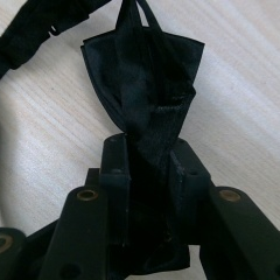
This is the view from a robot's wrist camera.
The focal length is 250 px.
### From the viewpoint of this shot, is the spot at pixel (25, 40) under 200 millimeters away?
yes

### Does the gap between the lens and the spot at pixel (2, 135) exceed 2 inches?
yes

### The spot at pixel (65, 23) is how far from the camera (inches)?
The spot at pixel (65, 23) sits about 3.6 inches away.

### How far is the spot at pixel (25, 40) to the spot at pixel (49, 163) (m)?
Just about 0.056 meters.

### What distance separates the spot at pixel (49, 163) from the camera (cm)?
11.5 centimeters or so.

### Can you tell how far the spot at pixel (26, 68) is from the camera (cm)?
Looks like 11.3 centimeters.

